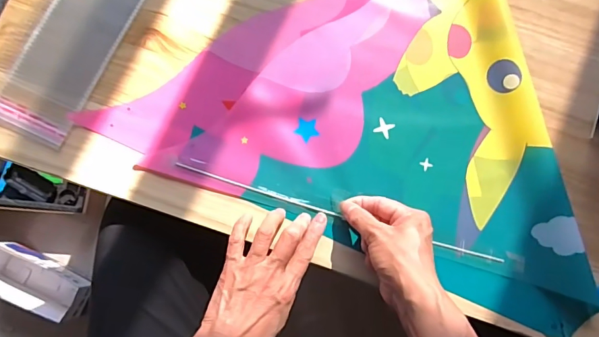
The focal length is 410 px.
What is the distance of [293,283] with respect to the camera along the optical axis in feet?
1.271

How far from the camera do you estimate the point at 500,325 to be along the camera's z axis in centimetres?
42.2

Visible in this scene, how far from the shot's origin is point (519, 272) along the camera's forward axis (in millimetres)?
432

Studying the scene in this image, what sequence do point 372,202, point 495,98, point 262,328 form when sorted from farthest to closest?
1. point 495,98
2. point 372,202
3. point 262,328

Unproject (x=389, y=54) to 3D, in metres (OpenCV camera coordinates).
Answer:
(0.102, -0.129, 0.468)

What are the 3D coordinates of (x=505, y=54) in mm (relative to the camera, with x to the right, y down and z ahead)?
(228, -126, 458)

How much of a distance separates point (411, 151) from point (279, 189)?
5.82 inches

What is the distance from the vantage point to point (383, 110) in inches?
17.94

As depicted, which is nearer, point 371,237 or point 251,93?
point 371,237

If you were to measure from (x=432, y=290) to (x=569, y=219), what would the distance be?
202mm

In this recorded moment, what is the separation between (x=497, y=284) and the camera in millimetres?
432

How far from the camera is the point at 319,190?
43.8 centimetres

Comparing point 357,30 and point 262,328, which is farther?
point 357,30

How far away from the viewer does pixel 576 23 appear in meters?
0.481

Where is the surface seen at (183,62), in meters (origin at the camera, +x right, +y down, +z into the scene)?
(-0.129, -0.118, 0.461)

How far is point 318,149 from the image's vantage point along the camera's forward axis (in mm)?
446

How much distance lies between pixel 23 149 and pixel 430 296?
426 millimetres

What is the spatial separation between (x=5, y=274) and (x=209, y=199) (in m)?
0.739

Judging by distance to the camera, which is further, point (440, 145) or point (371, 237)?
point (440, 145)

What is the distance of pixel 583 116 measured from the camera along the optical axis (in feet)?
1.524

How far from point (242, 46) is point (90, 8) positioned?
0.607 ft

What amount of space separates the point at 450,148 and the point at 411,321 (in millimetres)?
202

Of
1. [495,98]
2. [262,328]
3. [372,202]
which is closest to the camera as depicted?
[262,328]
